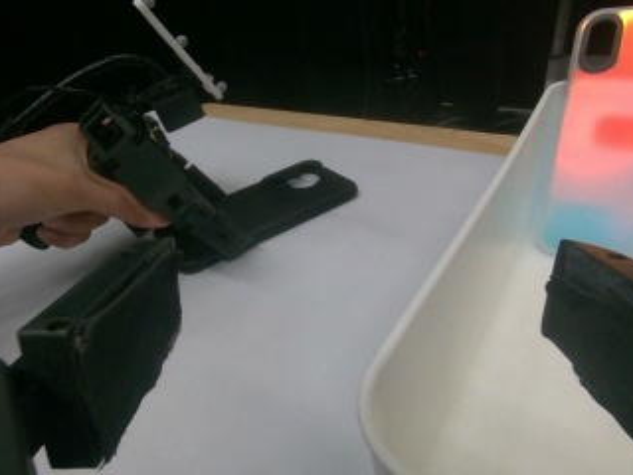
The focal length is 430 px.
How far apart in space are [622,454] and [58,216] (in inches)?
12.95

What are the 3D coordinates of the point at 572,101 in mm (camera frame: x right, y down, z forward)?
(156, -83, 260)

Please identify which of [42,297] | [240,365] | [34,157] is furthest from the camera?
[42,297]

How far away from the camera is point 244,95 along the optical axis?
1.656m

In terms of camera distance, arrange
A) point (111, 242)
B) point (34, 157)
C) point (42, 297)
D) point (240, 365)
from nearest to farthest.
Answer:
point (240, 365)
point (34, 157)
point (42, 297)
point (111, 242)

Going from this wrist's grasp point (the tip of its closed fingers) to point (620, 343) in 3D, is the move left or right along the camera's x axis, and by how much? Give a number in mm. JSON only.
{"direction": "right", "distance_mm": 45}

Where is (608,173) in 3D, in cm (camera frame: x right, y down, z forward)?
(17.6, -3.9, 25.7)

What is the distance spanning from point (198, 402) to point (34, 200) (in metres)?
0.165

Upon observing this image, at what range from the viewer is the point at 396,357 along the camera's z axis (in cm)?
11.8

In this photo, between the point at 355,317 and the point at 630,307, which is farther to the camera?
the point at 355,317

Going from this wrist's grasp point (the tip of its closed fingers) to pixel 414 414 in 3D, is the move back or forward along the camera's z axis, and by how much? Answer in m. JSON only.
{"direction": "forward", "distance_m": 0.033}

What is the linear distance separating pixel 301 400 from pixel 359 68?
1.476 meters

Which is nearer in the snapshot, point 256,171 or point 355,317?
point 355,317

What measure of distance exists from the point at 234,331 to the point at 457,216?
0.612 ft

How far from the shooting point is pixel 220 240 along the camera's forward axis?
302mm

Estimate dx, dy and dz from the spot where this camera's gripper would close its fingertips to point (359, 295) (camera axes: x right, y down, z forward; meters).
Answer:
(0.018, 0.030, 0.158)

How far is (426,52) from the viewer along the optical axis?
1943 mm

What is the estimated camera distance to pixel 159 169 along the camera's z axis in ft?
0.884

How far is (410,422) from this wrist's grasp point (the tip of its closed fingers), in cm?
6.9

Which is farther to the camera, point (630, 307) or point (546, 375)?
point (546, 375)

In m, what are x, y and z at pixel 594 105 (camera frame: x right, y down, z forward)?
(0.166, -0.079, 0.255)

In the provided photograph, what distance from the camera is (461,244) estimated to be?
15.1 centimetres

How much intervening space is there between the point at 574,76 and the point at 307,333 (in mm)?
223

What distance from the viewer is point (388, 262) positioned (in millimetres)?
294

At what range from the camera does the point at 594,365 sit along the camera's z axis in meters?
0.082

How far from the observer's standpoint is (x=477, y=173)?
1.249ft

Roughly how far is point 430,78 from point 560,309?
2.102 metres
